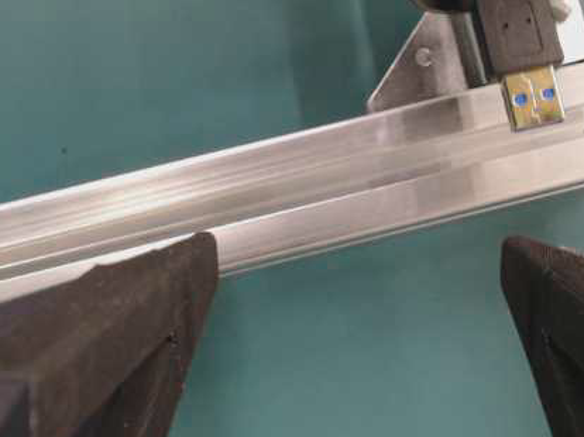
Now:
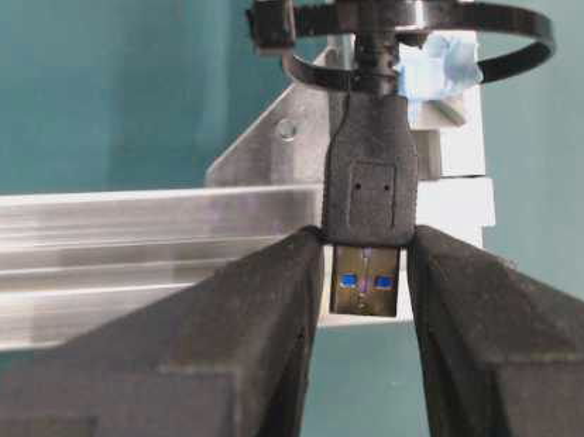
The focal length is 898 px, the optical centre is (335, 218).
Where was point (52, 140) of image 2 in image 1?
[243, 111]
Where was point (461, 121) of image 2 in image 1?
[565, 15]
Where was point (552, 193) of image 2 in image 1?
out of view
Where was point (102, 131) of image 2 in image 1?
[279, 97]
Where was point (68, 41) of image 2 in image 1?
[240, 33]
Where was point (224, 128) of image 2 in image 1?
[374, 74]
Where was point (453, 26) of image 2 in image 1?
out of view
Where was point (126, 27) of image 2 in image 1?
[281, 12]
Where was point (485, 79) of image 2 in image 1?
out of view
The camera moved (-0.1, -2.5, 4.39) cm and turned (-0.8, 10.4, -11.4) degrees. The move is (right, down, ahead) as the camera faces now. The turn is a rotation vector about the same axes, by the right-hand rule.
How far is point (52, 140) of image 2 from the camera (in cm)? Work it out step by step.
Match in image 1: (243, 111)
Lens distortion: small
Without the rotation = (243, 111) rotated by (0.8, -10.4, 11.4) degrees = (100, 61)
Disparity in y = 61 − 140 = -79 px
Pixels from centre = 61 − 218 = -157 px
Depth = (focal length × move down − pixels from centre × move ahead) ÷ disparity = (898 × (-2.5) − (-157) × 4.39) ÷ (-79) = (-2245 − (-689.23)) ÷ (-79) = -1555.77 ÷ (-79) = 19.7 cm
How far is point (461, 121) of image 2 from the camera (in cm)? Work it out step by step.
Match in image 1: (565, 15)
Lens distortion: small
Without the rotation = (565, 15) rotated by (0.8, -10.4, 11.4) degrees = (434, 41)
Disparity in y = 41 − 121 = -80 px
Pixels from centre = 41 − 218 = -177 px
Depth = (focal length × move down − pixels from centre × move ahead) ÷ disparity = (898 × (-2.5) − (-177) × 4.39) ÷ (-80) = (-2245 − (-777.03)) ÷ (-80) = -1467.97 ÷ (-80) = 18.3 cm
